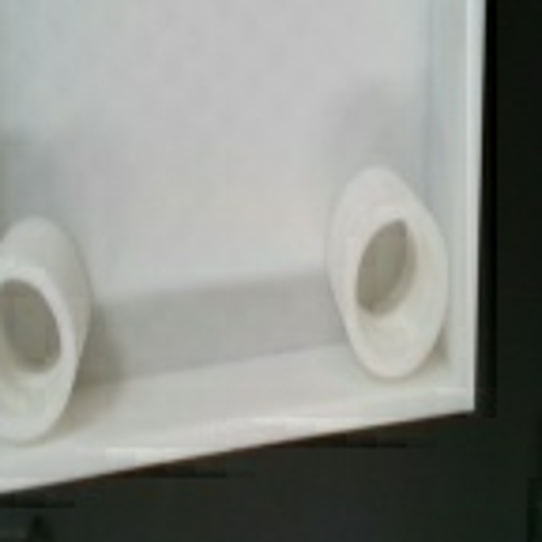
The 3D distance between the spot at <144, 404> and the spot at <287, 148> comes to 6.7 centimeters.
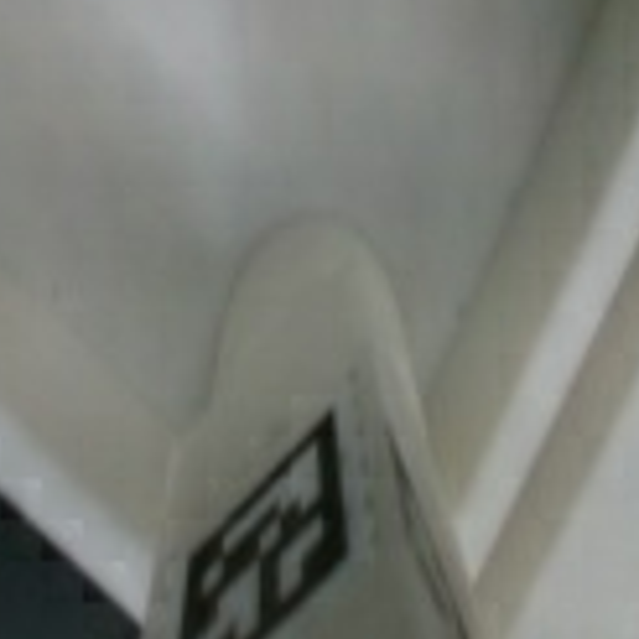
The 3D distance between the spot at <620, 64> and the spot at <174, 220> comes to 7.3 centimeters.
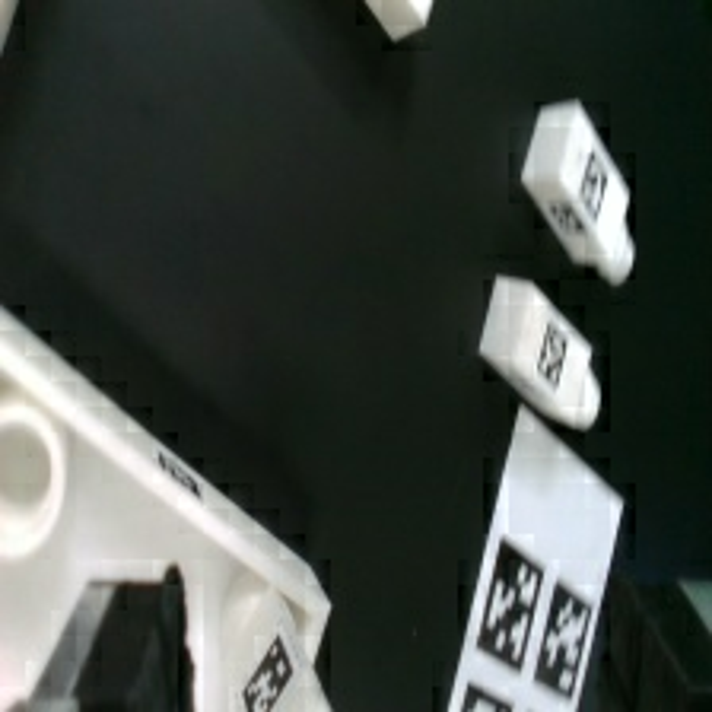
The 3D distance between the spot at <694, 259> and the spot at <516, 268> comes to 20.5 centimeters.
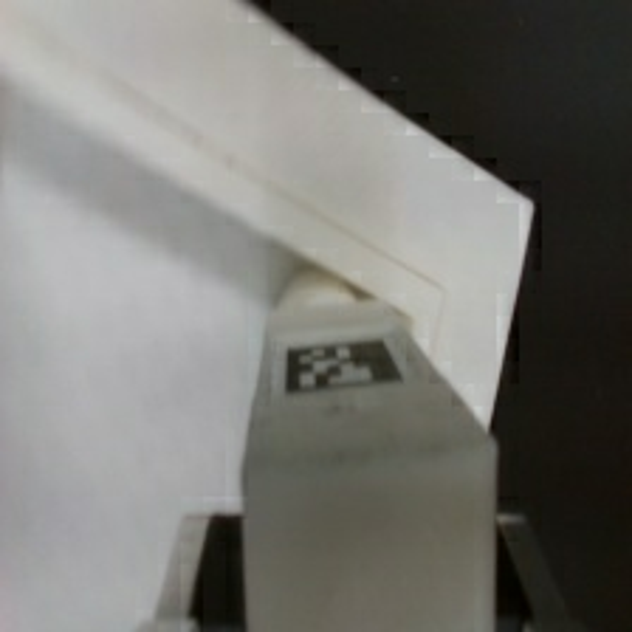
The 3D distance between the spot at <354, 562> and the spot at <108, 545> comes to 11.6 centimeters.
